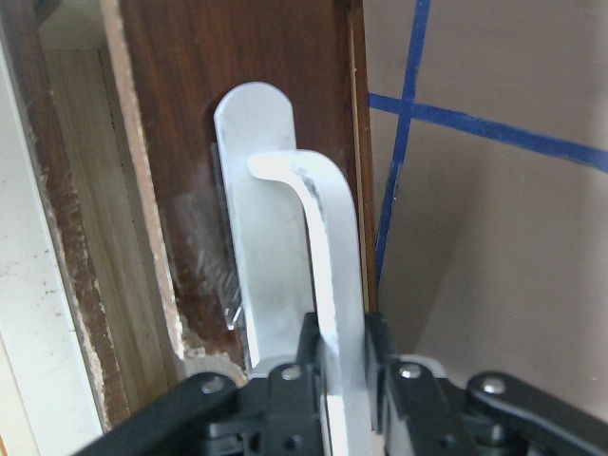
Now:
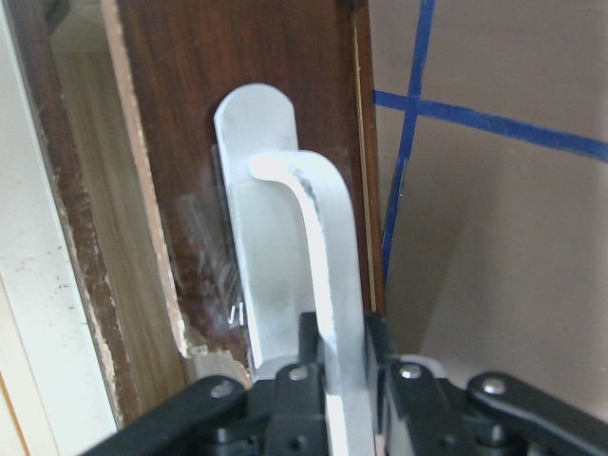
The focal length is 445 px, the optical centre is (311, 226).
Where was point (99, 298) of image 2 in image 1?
[88, 304]
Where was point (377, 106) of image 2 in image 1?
[371, 109]
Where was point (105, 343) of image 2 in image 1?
[94, 351]
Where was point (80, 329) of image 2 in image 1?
[67, 336]
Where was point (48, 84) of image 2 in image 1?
[37, 79]
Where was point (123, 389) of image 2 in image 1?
[113, 398]
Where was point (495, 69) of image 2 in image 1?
[491, 74]
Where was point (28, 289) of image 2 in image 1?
[12, 295]
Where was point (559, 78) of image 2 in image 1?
[555, 84]
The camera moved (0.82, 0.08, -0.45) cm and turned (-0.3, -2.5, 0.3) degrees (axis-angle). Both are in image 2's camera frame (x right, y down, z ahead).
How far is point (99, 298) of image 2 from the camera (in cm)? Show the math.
Same point in image 1: (88, 304)
Lens distortion: small
With the camera's turn undone = (88, 304) rotated by (0.3, 2.5, -0.3) degrees = (112, 301)
Parallax in x = 112 - 99 = 13 px
Pixels from centre = 112 - 311 = -199 px
Depth = (focal length · move right - pixels from centre · move ahead) / parallax = (445 · 0.82 - (-199) · (-0.45)) / 13 = (364.9 - 89.55) / 13 = 275.35 / 13 = 21.2 cm
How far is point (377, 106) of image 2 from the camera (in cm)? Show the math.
Same point in image 1: (371, 109)
Lens distortion: small
With the camera's turn undone = (371, 109) rotated by (0.3, 2.5, -0.3) degrees = (390, 105)
Parallax in x = 390 - 377 = 13 px
Pixels from centre = 390 - 311 = 79 px
Depth = (focal length · move right - pixels from centre · move ahead) / parallax = (445 · 0.82 - 79 · (-0.45)) / 13 = (364.9 - (-35.55)) / 13 = 400.45 / 13 = 30.8 cm
